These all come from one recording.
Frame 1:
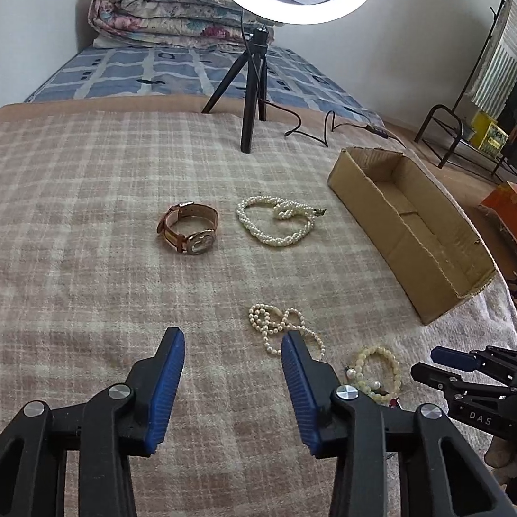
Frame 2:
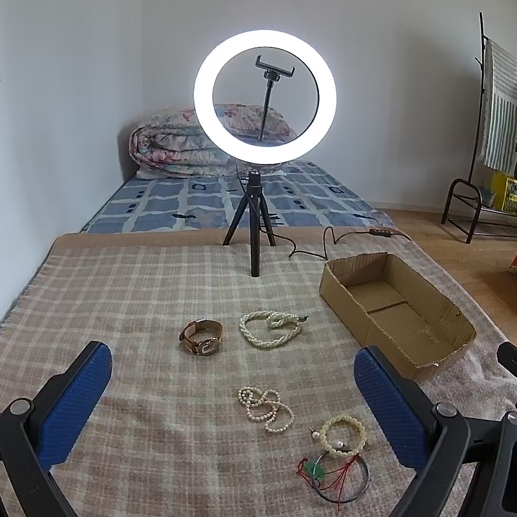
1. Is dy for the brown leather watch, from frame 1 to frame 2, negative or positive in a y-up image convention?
negative
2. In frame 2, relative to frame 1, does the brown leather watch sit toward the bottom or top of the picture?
bottom
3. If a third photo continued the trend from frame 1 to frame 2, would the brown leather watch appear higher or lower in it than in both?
lower
